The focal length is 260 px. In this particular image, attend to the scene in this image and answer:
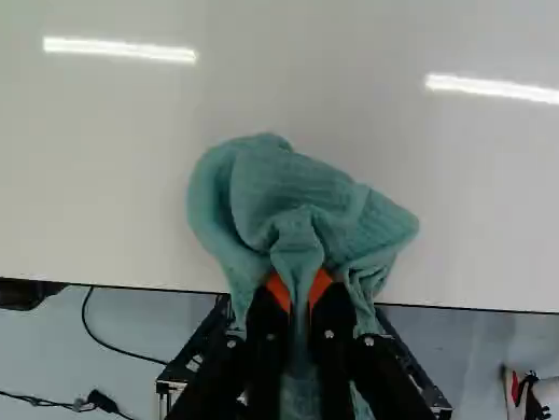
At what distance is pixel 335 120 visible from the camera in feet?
0.645

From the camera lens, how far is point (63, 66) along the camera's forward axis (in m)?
0.207

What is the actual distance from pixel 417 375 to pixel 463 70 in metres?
0.567

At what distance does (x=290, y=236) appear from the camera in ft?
0.550

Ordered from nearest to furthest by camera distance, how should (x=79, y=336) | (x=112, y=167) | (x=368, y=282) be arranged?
1. (x=368, y=282)
2. (x=112, y=167)
3. (x=79, y=336)

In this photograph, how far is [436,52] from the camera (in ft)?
0.622

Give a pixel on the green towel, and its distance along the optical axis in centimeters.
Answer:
(288, 195), 18.3 centimeters

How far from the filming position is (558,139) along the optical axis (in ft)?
0.613

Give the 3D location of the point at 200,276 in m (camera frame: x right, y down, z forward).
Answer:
(-0.064, 0.054, 0.210)

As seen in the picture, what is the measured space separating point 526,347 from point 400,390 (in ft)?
4.421

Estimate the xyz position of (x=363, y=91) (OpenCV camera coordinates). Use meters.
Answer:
(0.063, -0.088, 0.194)

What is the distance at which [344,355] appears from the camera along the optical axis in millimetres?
111

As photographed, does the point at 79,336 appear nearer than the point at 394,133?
No

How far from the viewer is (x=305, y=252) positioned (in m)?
0.163

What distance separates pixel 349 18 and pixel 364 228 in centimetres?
15.2

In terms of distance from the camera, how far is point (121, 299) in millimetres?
1021

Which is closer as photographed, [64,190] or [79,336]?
[64,190]

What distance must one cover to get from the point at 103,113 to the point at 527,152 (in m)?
0.326
